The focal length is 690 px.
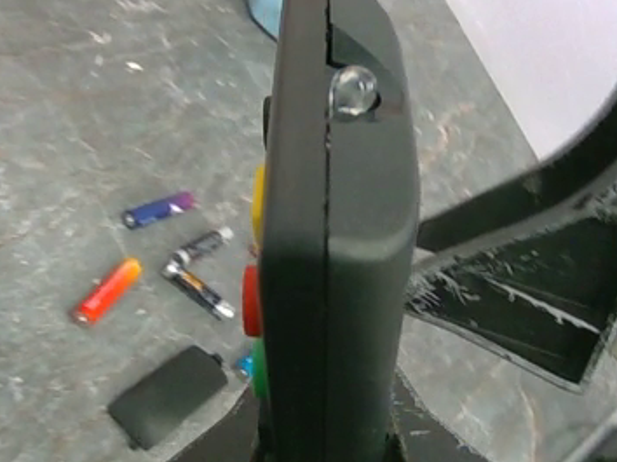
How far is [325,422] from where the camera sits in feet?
0.225

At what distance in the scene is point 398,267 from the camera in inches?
2.26

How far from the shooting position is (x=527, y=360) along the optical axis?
24.1 cm

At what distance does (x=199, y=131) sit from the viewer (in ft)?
1.431

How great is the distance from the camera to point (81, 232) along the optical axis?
34.3 centimetres

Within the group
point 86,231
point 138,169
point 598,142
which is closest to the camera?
point 598,142

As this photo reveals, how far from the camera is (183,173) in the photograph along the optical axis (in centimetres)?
40.8

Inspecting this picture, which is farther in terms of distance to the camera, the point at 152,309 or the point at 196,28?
the point at 196,28

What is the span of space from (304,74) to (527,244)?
180 mm

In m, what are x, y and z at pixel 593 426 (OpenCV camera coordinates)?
(0.246, 0.168, 0.565)

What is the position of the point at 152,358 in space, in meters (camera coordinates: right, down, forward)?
(-0.075, 0.062, 0.331)

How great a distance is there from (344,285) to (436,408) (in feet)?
1.350

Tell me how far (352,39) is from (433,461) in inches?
2.03

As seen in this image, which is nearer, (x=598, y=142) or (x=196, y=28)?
(x=598, y=142)

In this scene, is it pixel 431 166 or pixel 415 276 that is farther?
pixel 431 166

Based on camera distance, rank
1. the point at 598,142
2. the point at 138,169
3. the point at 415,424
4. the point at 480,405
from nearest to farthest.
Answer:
the point at 415,424 → the point at 598,142 → the point at 138,169 → the point at 480,405

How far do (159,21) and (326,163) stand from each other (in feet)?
1.432

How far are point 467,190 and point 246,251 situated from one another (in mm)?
292

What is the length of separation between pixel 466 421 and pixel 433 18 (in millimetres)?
491

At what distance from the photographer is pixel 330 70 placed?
2.73 inches

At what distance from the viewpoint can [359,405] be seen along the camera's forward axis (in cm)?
6.8

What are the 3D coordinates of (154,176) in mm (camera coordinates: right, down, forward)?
(-86, -30, 392)

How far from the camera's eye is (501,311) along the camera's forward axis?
0.241 meters
